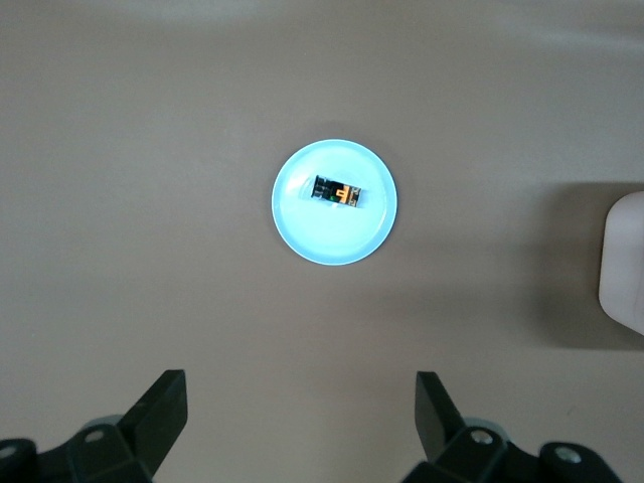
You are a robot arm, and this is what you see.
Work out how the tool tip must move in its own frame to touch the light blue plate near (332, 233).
right: 2.1 cm, up: 4.2 cm, forward: 43.7 cm

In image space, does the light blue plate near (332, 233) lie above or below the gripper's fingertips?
above

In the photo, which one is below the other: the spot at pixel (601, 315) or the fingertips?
the fingertips

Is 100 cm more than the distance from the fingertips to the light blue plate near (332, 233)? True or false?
true

